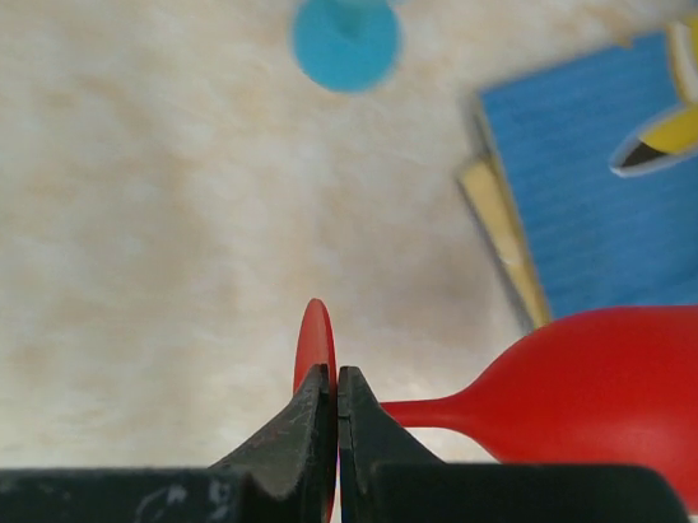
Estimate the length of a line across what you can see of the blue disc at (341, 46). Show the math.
Real size ≈ 7.2 cm
Opposite edges: (293, 46), (399, 46)
Size in the image = 399 - 293 = 106 px
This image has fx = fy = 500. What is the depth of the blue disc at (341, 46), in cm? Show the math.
Depth = focal length × real size / size in the image = 500 × 7.2 / 106 = 34.0 cm
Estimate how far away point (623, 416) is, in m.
0.154
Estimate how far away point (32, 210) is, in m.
0.314
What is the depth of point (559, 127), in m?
0.333
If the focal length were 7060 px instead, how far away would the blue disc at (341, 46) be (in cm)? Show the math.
Depth = focal length × real size / size in the image = 7060 × 7.2 / 106 = 479.5 cm
